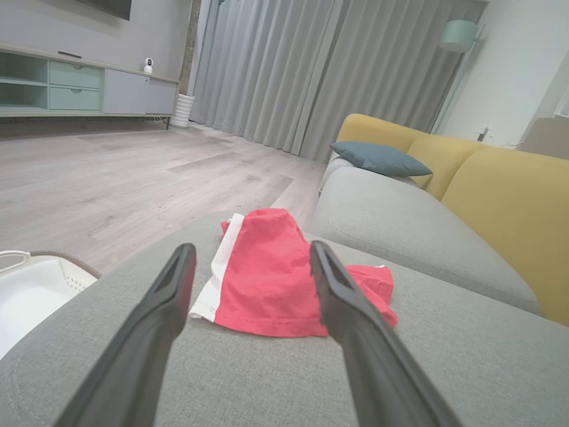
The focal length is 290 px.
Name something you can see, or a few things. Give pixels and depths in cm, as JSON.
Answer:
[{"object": "yellow backrest", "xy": [541, 219], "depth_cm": 90.5}, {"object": "low cabinet", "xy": [38, 83], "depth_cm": 155.6}]

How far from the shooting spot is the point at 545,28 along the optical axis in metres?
1.887

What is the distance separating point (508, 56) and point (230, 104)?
2911 millimetres

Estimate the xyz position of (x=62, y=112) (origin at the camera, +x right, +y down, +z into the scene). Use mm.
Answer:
(-1450, -666, 1739)

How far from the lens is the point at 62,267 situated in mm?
585

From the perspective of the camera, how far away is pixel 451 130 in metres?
2.900

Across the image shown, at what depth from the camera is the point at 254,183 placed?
82.54 inches

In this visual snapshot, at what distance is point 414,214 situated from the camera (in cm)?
96.4

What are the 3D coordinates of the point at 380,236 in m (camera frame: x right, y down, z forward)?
(0.241, 0.059, 0.759)

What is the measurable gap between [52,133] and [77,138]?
0.167 metres

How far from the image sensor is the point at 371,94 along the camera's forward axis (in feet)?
11.910

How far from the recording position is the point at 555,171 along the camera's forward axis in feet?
3.162

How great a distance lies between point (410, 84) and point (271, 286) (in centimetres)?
386.2

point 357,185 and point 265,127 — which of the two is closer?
point 357,185

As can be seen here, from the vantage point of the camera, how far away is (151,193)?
140.1 cm

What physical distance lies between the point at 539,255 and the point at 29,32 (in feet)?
9.236

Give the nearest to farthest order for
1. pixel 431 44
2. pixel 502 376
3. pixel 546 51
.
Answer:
1. pixel 502 376
2. pixel 546 51
3. pixel 431 44

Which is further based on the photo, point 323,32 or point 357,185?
point 323,32
